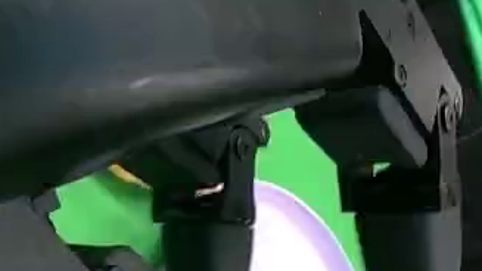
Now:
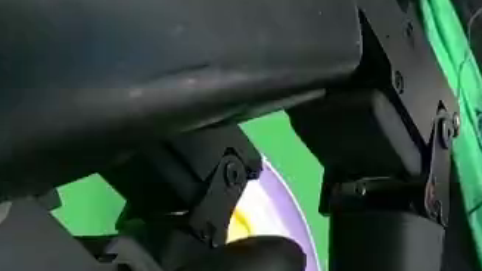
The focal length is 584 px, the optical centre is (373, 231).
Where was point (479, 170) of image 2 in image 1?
out of view
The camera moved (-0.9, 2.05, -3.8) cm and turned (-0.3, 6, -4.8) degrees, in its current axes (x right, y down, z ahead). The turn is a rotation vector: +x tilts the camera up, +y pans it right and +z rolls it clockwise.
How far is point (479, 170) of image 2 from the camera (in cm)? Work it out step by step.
Match in image 1: out of view, so can't triangulate
Estimated depth ≈ 104.7 cm
